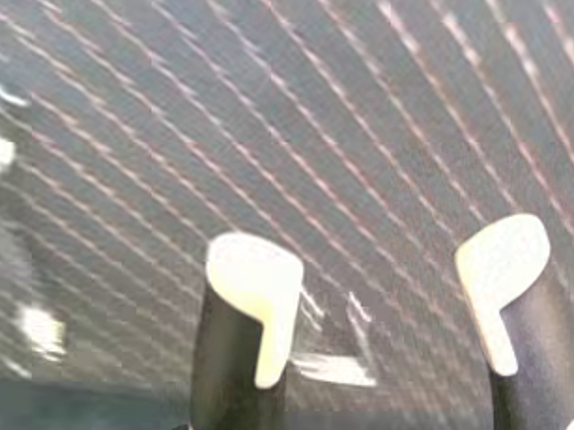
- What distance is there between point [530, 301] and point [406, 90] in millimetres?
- about 198 millimeters
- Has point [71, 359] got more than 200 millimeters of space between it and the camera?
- yes
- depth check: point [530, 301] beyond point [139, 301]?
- no
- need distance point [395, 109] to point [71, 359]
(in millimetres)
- about 281 millimeters
